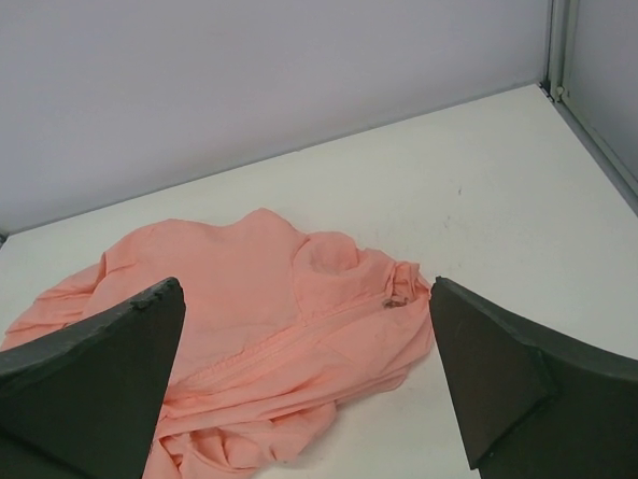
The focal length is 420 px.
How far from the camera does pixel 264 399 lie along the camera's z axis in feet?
1.288

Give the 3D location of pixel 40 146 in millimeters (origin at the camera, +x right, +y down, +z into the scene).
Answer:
(-529, -175, 776)

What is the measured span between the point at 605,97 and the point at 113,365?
0.654 metres

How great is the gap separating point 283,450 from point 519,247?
0.330m

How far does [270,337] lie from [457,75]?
52.6cm

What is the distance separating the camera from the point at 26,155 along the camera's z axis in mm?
791

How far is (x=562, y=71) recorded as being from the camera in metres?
0.652

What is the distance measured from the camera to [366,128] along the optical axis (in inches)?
29.51

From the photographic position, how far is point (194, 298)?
0.495m

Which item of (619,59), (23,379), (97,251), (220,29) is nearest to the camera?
(23,379)

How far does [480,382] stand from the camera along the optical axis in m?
0.107

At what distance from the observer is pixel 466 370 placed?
0.117m

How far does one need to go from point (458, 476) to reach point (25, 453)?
0.366 m

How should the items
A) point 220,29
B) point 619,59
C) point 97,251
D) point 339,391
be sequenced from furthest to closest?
point 97,251, point 220,29, point 619,59, point 339,391

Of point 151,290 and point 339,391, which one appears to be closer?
point 151,290

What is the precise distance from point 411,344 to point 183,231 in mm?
318

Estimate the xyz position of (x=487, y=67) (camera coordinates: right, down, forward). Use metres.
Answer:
(0.272, -0.278, 0.675)

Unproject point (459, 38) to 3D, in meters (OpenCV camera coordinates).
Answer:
(0.217, -0.310, 0.643)

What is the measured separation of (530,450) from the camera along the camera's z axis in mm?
84

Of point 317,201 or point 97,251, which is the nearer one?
point 317,201

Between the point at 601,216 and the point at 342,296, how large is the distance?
0.988 ft

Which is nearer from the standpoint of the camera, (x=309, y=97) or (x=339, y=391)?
(x=339, y=391)

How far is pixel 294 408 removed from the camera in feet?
1.262
